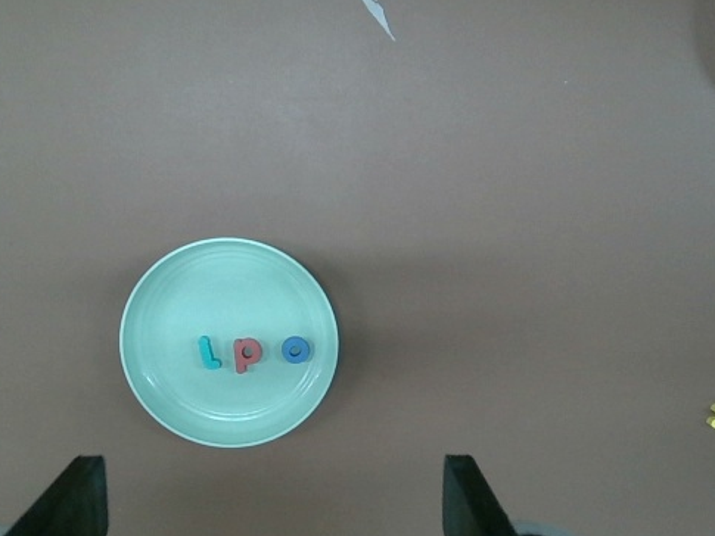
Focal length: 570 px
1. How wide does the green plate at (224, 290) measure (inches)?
About 7.8 inches across.
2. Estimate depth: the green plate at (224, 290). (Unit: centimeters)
Looks like 53.1 centimeters.
